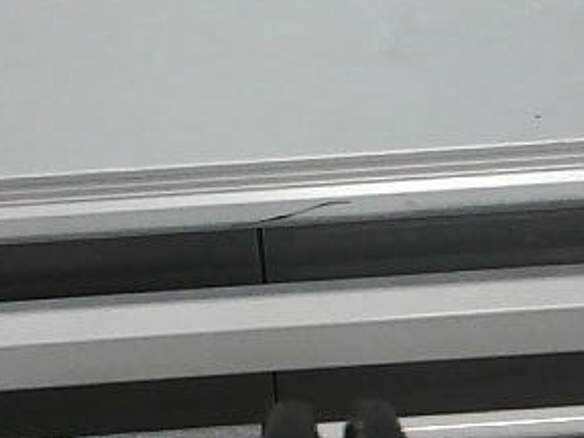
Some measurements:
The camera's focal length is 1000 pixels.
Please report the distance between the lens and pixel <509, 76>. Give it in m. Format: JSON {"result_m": 0.257}
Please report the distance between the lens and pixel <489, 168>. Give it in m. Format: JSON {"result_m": 0.273}
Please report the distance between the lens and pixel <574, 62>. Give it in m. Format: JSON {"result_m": 0.255}
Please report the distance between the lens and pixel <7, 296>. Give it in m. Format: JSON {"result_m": 0.309}
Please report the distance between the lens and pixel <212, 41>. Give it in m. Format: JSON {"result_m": 0.250}
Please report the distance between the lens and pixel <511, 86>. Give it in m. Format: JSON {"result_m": 0.259}
